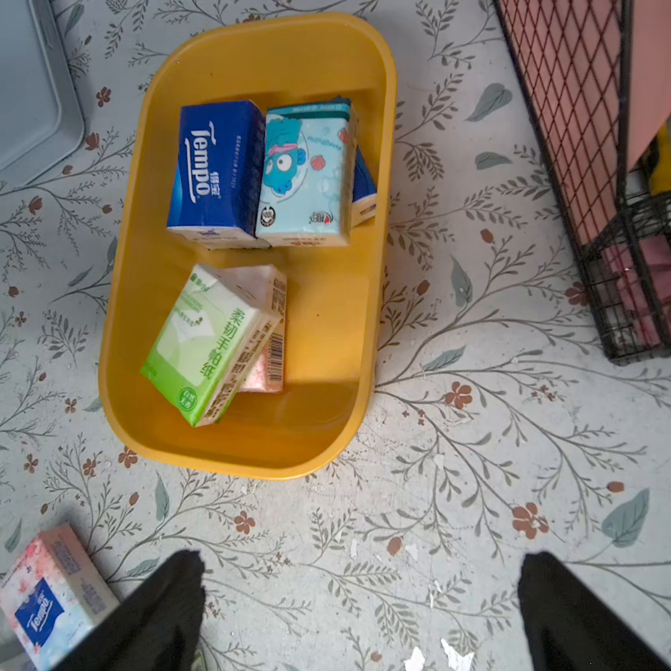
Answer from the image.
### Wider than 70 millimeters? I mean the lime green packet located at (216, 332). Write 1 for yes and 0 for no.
0

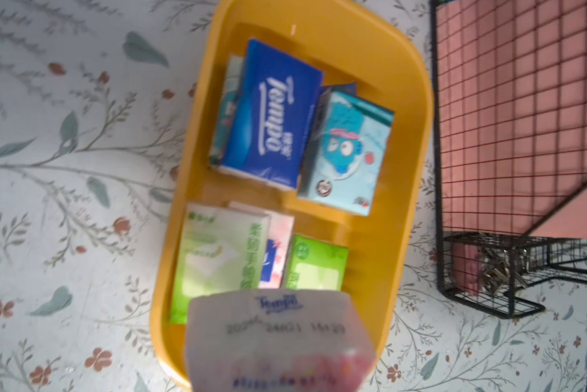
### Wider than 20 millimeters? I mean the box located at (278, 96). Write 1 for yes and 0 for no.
1

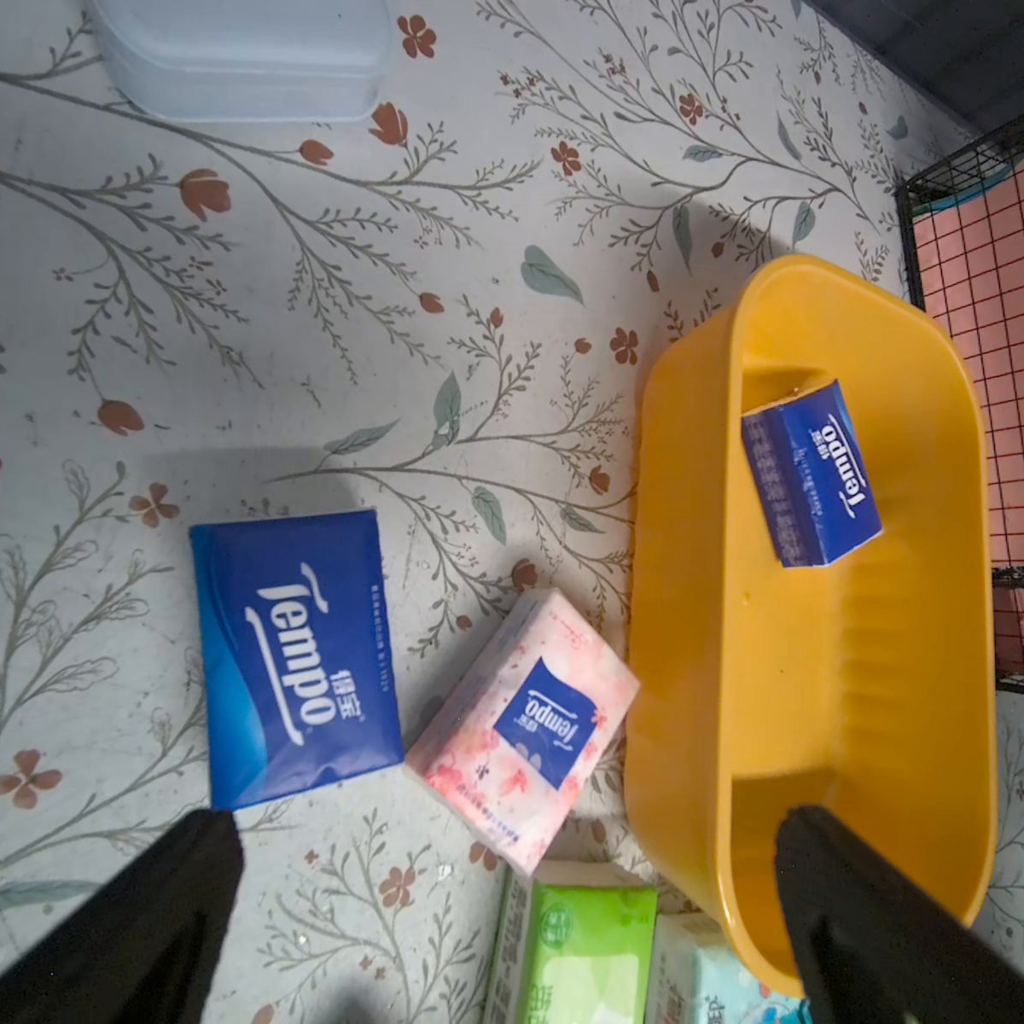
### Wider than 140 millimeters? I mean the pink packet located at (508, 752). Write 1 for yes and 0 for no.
0

